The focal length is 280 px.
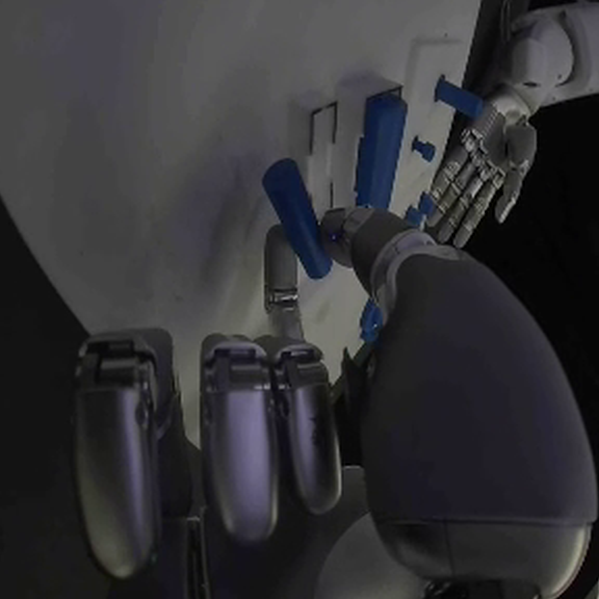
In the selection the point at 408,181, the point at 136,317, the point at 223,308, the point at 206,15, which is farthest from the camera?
the point at 408,181

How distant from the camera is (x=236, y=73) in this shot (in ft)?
0.326

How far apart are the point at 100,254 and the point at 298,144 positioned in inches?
4.08

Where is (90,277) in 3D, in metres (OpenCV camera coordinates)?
(-0.081, -0.007, 0.094)

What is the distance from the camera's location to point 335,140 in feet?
0.538

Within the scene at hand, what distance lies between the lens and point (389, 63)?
165 mm

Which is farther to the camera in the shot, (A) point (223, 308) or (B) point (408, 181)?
(B) point (408, 181)

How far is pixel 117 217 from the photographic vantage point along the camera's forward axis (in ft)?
0.304

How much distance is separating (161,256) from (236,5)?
3.38 inches

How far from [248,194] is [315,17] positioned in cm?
7.7

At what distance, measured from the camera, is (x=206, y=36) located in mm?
84

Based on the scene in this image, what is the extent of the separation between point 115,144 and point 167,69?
0.087 feet

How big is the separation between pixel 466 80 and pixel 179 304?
0.430 m

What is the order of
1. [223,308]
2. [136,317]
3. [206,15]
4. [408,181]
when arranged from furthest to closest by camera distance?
[408,181] → [223,308] → [136,317] → [206,15]

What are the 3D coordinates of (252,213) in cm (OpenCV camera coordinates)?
(-2.5, -3.6, 14.5)

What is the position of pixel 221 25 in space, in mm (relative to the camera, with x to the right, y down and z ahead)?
(-32, -80, 85)

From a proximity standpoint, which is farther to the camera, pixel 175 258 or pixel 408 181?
pixel 408 181

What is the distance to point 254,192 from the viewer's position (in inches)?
5.46

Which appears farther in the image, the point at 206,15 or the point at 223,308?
the point at 223,308

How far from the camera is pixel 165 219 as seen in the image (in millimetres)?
109

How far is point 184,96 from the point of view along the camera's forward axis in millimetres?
90

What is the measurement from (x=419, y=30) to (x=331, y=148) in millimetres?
117

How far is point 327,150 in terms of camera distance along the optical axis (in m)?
0.163
